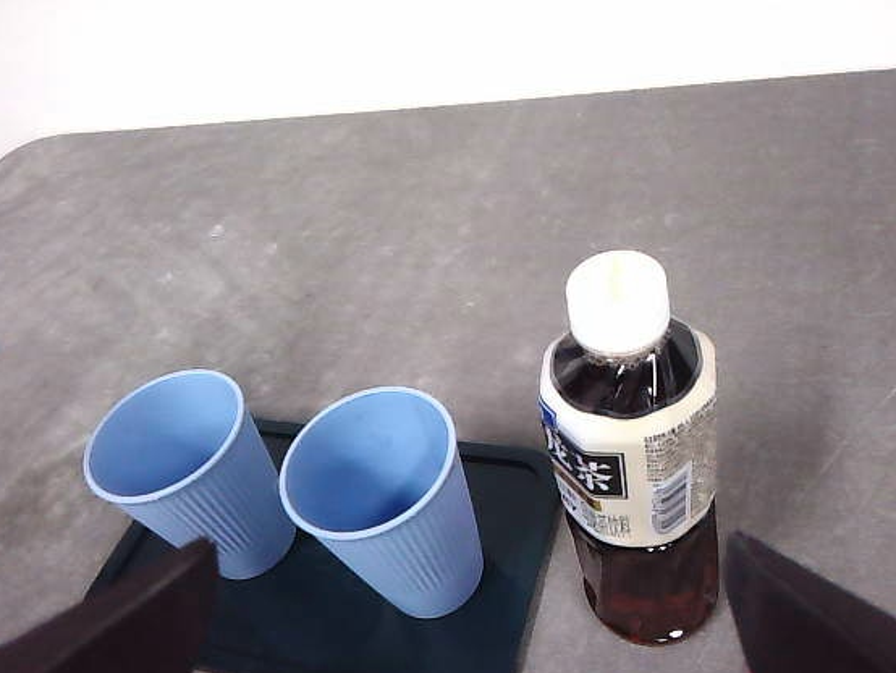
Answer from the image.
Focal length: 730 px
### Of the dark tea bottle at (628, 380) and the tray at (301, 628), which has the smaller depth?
dark tea bottle

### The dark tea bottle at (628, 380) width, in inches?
2.3

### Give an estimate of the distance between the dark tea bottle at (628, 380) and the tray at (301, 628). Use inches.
10.1

